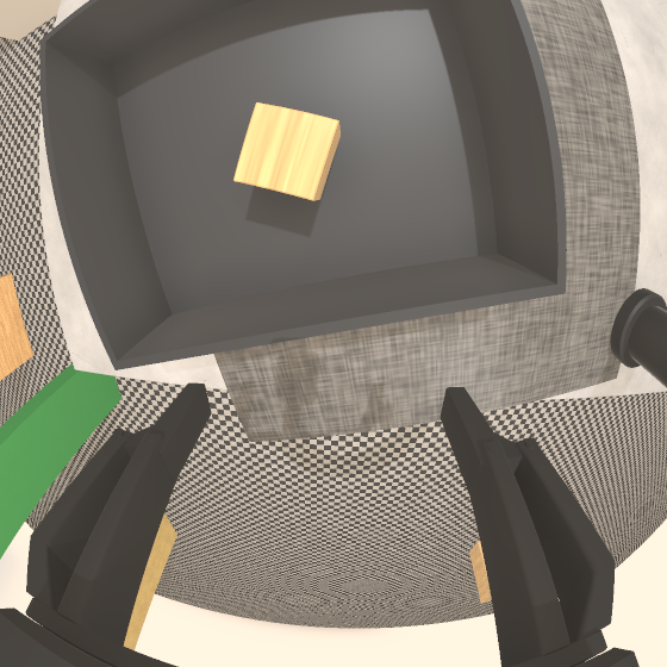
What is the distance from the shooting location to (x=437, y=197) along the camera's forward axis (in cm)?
21.8

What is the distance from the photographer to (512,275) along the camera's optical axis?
0.589 ft

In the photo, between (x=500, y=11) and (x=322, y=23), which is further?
(x=322, y=23)

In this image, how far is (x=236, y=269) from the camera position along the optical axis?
0.248m

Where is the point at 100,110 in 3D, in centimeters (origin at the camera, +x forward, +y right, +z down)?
(16.5, -18.6, -17.8)

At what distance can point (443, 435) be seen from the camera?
4.308 ft

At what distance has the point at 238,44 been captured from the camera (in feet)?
0.556

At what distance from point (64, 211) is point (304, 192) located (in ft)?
0.515

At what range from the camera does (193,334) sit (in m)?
0.201

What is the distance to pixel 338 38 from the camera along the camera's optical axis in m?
0.168

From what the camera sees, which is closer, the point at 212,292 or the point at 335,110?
the point at 335,110

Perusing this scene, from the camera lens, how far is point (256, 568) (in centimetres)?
200.0

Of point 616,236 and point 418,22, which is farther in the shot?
point 616,236

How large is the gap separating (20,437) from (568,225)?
1.401m

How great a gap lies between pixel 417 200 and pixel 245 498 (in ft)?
5.788

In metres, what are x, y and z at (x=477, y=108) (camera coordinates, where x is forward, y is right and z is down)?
(0.185, 0.108, -0.169)

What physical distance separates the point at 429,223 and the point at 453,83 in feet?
0.377
